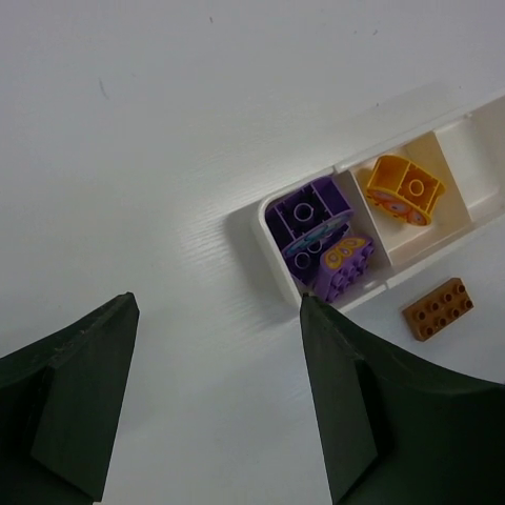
[request] When the gripper slides sideways to push the brown lego located at (447, 302), which side of the gripper trails, left or right, from the camera's view?
(A) left (B) right
[reply] A
[request] If the camera panned right, would the yellow lego located at (401, 188)'s distance from the centre of the view grow?
(A) yes (B) no
[reply] B
[request] To turn away from the brown lego located at (447, 302), should the wrist camera pan left or right?
(A) left (B) right
[reply] A
